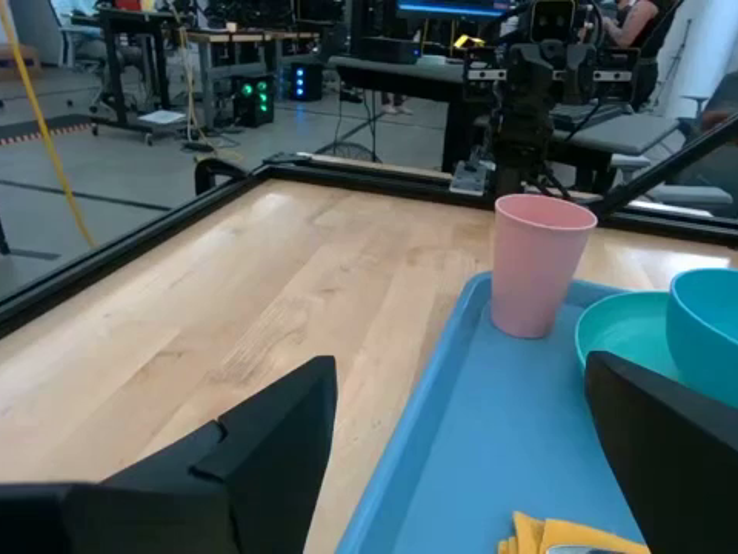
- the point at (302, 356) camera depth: 38.9 centimeters.
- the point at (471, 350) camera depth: 40.2 centimeters.
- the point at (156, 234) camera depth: 55.3 centimeters.
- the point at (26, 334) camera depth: 39.8 centimeters.
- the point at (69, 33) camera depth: 389.1 centimeters.
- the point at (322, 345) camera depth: 40.3 centimeters.
